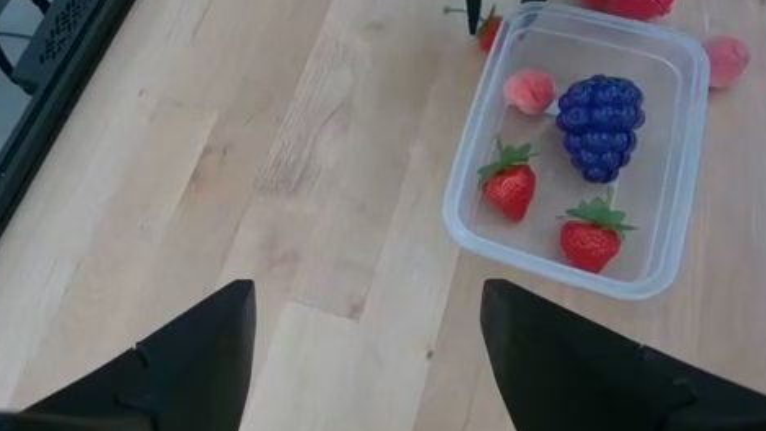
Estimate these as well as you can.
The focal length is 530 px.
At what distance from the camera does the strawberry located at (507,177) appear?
317 mm
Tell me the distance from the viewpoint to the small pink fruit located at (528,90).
341 mm
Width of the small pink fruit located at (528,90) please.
30 mm
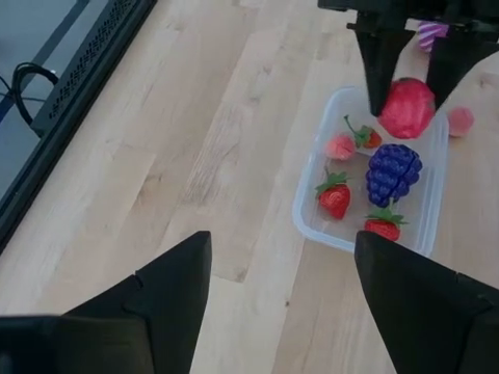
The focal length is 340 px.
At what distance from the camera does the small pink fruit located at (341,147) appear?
357 mm
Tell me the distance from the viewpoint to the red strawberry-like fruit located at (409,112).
275 mm
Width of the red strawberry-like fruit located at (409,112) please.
40 mm
